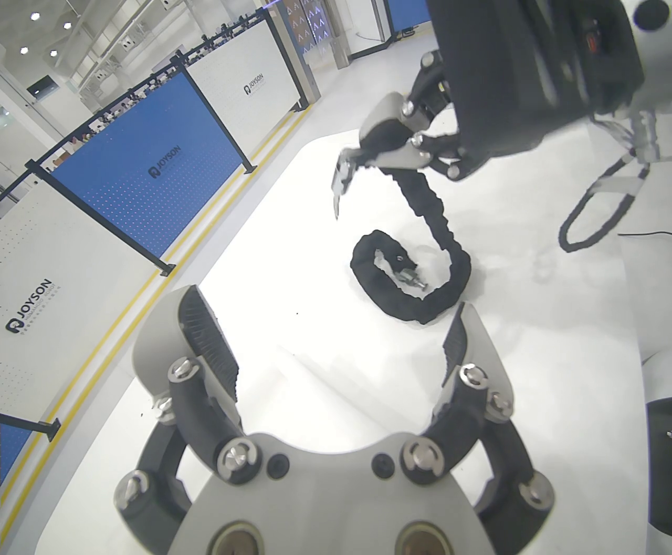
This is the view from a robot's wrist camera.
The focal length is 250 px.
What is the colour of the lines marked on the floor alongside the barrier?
Yellow
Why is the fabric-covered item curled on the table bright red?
It is black, not red.
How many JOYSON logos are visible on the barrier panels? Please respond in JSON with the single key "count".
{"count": 3}
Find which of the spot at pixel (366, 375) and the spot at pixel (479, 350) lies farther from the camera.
The spot at pixel (366, 375).
